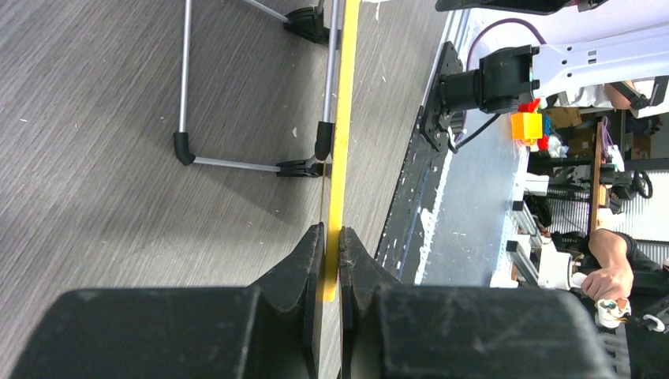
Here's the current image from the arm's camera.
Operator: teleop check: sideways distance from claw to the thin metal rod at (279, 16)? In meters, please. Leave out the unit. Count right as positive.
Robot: -0.051
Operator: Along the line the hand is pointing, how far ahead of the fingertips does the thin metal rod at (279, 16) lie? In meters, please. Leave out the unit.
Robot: 0.266
